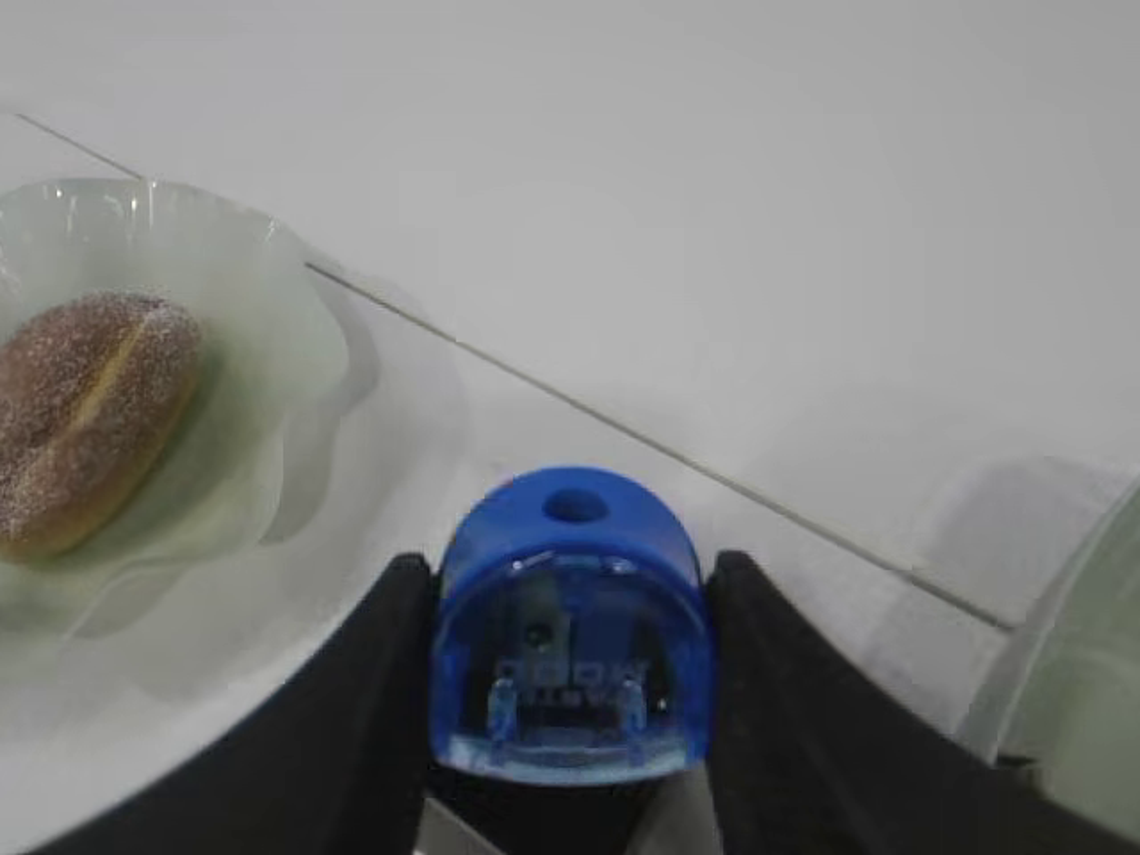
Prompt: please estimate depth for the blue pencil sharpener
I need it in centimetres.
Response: 10.6 centimetres.

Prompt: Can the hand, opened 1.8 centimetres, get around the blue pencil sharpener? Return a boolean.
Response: False

